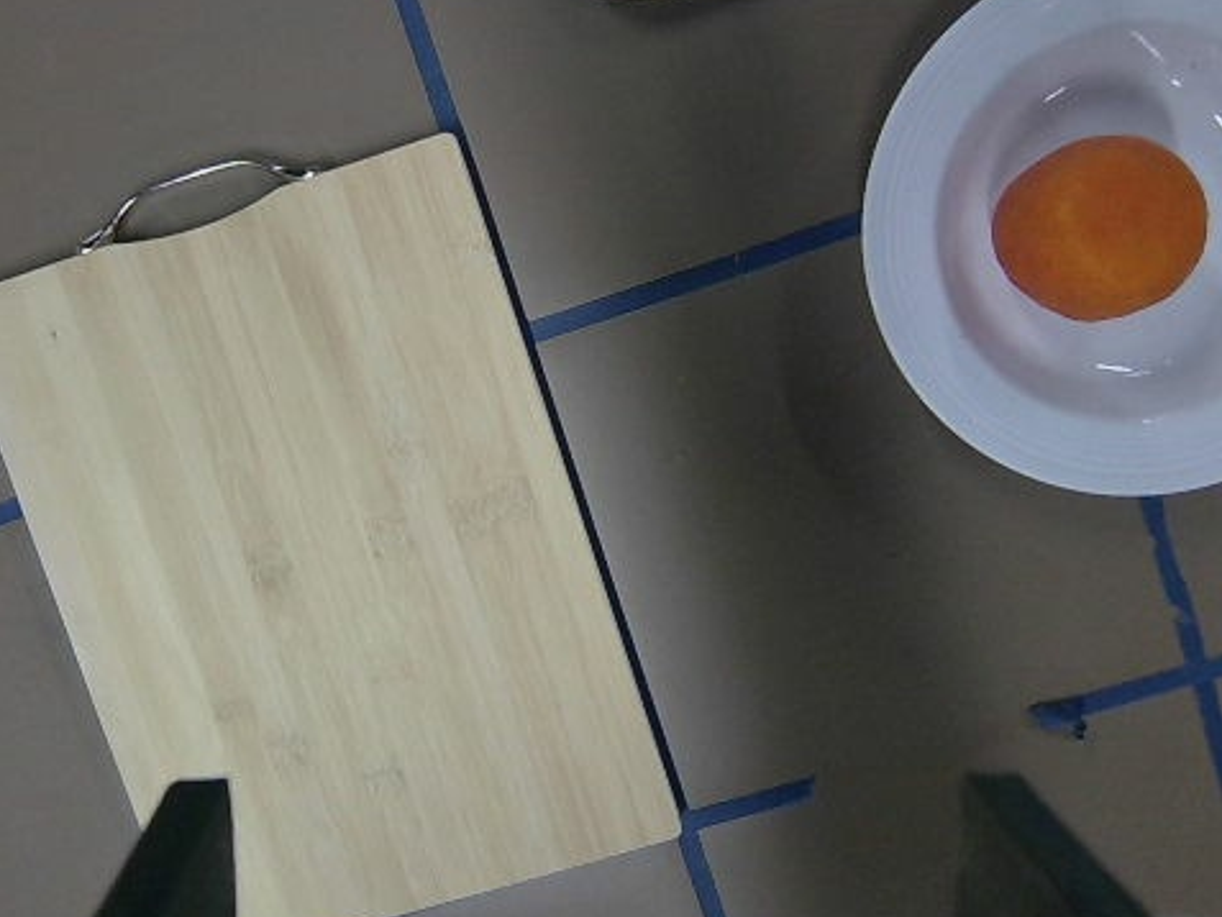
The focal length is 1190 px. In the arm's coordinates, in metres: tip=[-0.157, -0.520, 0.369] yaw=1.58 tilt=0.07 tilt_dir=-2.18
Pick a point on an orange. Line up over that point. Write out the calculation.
Orange: at (1097, 229)
Where the gripper would land: (577, 448)
Offset right in the image ~ 0.200 m
Offset up in the image ~ 0.088 m
Image right, in the arm's axes = (cos(yaw), sin(yaw)) = (cos(1.58), sin(1.58)) = (-0.009, 1.000)
Image up, in the arm's axes = (-sin(yaw), cos(yaw)) = (-1.000, -0.009)
Move = offset right * image right + offset up * image up = 0.200 * (-0.009, 1.000) + 0.088 * (-1.000, -0.009) = (-0.090, 0.199) m
New position = tip + move = (-0.157, -0.520) + (-0.090, 0.199) = (-0.247, -0.321) m
Distance to move = sqrt((-0.090)**2 + 0.199**2) = 0.218 m
Lined up already (within 0.02 m)? 0.218 >= 0.02, so no
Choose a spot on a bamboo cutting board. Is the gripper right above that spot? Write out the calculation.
Bamboo cutting board: at (272, 421)
Where the gripper would land: (577, 448)
Offset right in the image ~ -0.136 m
Offset up in the image ~ 0.015 m
Image right, in the arm's axes = (cos(yaw), sin(yaw)) = (cos(1.58), sin(1.58)) = (-0.009, 1.000)
Image up, in the arm's axes = (-sin(yaw), cos(yaw)) = (-1.000, -0.009)
Move = offset right * image right + offset up * image up = -0.136 * (-0.009, 1.000) + 0.015 * (-1.000, -0.009) = (-0.014, -0.136) m
New position = tip + move = (-0.157, -0.520) + (-0.014, -0.136) = (-0.171, -0.656) m
Distance to move = sqrt((-0.014)**2 + (-0.136)**2) = 0.137 m
Lined up (within 0.02 m)? 0.137 >= 0.02, so no
